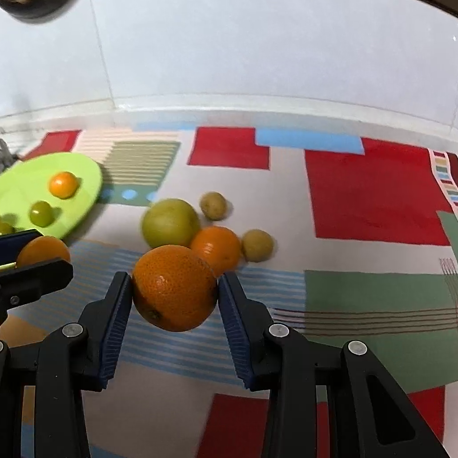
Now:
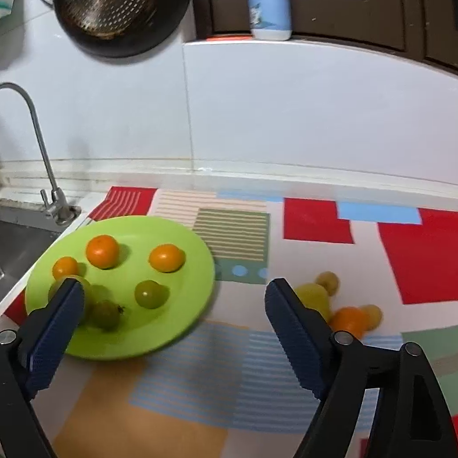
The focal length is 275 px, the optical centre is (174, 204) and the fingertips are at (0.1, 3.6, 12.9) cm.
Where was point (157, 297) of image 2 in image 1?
[48, 217]
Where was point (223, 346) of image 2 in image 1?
[88, 263]
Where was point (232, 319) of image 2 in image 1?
[105, 238]
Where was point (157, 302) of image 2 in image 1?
[47, 221]
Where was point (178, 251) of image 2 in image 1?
[73, 177]
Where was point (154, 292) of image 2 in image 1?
[45, 212]
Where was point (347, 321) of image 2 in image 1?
[207, 241]
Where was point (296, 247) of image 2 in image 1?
[197, 172]
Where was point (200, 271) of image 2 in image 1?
[86, 194]
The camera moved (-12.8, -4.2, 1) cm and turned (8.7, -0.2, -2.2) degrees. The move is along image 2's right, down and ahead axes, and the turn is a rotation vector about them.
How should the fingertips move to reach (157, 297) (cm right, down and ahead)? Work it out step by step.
Same point in image 1: (48, 217)
Lens distortion: too large to triangulate
Depth by eye: about 26.4 cm
Right of the camera: about -1.7 cm
Down from the camera: about 9.4 cm
From the fingertips = (right, down, depth) - fingertips = (-1.7, 9.4, 26.4) - (0.1, 3.6, 12.9) = (-1.8, 5.8, 13.5) cm
Would the fingertips close on that exact spot? no
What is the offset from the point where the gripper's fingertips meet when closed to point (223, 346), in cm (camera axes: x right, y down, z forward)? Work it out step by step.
Same point in image 1: (88, 263)
Lens distortion: too large to triangulate
Depth by eye: about 22.6 cm
Right of the camera: about 4.5 cm
Down from the camera: about 13.1 cm
From the fingertips = (right, down, depth) - fingertips = (4.5, 13.1, 22.6) - (0.1, 3.6, 12.9) = (4.4, 9.5, 9.7) cm
Would the fingertips close on that exact spot? no
